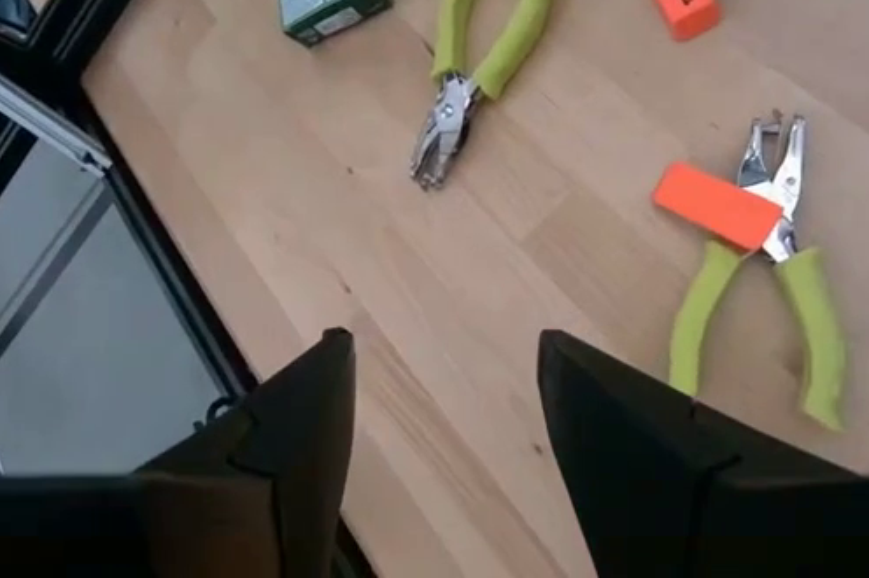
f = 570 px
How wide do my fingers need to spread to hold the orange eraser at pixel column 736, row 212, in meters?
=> 0.021 m
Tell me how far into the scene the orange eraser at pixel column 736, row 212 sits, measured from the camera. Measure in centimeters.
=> 24.2 cm
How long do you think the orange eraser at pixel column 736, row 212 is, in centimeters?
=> 5.1 cm
